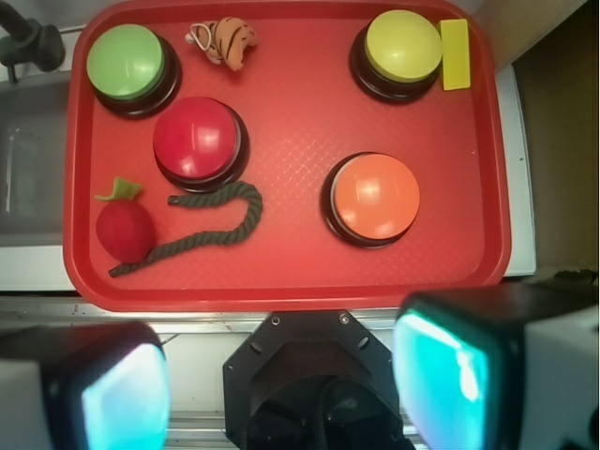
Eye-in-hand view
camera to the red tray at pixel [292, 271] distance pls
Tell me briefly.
I'd say 28.2cm.
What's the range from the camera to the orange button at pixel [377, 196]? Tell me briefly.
I'd say 25.2cm.
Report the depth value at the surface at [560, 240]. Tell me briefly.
Somewhere near 26.9cm.
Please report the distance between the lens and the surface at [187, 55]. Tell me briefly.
It's 28.9cm away.
